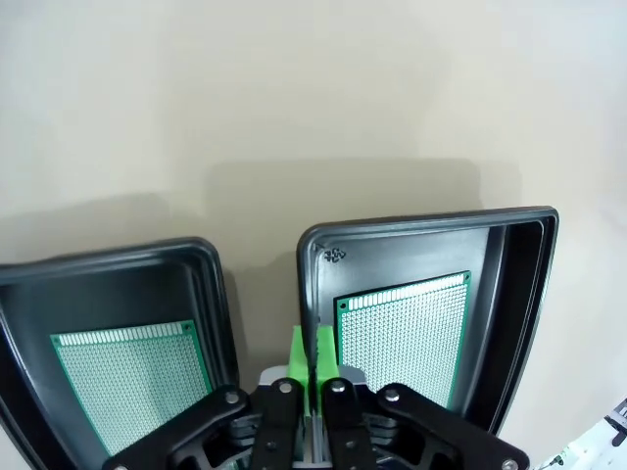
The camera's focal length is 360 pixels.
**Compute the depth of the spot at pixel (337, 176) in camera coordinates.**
The camera is 16.0 centimetres from the spot at pixel (337, 176).

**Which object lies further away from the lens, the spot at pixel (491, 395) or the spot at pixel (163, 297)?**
The spot at pixel (491, 395) is further away.

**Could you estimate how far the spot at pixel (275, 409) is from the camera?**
I'd estimate 9.7 centimetres.

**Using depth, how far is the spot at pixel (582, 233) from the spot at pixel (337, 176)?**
About 21.2 centimetres.

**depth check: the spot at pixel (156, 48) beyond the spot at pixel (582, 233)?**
no

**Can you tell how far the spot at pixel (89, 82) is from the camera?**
Its depth is about 12.0 centimetres.

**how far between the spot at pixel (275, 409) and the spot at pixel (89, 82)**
Roughly 14.8 centimetres.

